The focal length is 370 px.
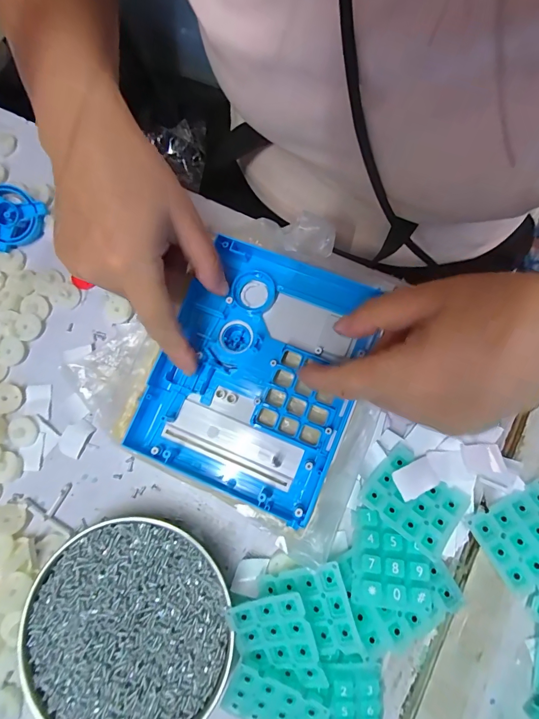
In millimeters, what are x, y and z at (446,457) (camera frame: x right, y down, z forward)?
(127, 70, 264)

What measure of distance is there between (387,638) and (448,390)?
171 millimetres

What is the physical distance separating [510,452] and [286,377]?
0.546ft

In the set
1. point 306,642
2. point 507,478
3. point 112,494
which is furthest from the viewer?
point 112,494

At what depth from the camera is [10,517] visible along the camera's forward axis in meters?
0.270

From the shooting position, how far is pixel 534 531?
23.8 centimetres

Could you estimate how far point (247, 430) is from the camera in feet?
0.833

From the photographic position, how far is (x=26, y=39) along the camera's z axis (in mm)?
209

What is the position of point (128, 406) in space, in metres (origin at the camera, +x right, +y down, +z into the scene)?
(-0.097, 0.032, 0.254)

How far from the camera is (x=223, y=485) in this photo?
0.247m

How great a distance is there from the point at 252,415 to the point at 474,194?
19.9cm

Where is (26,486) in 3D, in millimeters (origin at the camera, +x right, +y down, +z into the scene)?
(-185, 97, 282)

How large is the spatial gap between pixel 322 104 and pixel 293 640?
31.5cm

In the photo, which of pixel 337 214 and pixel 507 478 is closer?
pixel 507 478

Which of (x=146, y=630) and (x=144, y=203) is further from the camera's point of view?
(x=146, y=630)

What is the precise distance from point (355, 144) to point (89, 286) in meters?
0.236

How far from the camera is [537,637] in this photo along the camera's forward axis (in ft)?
0.767

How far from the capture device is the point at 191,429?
0.839 feet

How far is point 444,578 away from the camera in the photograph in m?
0.245

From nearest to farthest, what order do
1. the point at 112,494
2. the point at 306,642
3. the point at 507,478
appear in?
the point at 306,642, the point at 507,478, the point at 112,494

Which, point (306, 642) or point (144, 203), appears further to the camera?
point (306, 642)

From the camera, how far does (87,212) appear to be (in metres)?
0.194

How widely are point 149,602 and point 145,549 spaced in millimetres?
35
